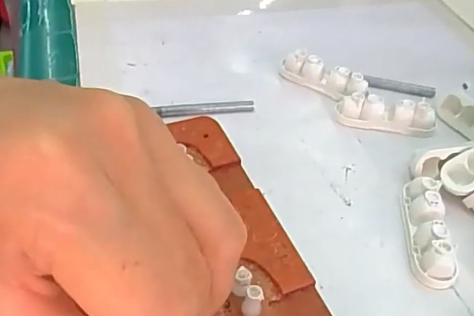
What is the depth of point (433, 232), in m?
0.230
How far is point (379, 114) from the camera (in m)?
0.291
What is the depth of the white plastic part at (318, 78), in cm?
32.1
